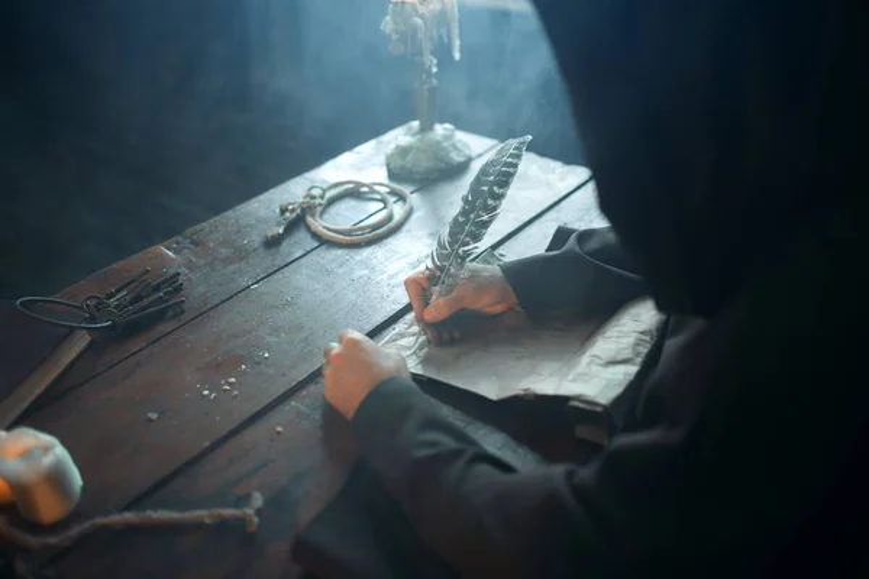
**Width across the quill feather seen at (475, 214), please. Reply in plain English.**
My estimate is 0.05 m.

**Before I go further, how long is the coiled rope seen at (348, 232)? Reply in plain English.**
About 0.25 m.

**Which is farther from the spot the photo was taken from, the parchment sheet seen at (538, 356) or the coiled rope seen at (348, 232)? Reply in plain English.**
The coiled rope is the farther one.

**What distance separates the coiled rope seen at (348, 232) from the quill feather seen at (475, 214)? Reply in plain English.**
Around 0.31 m, point to point.

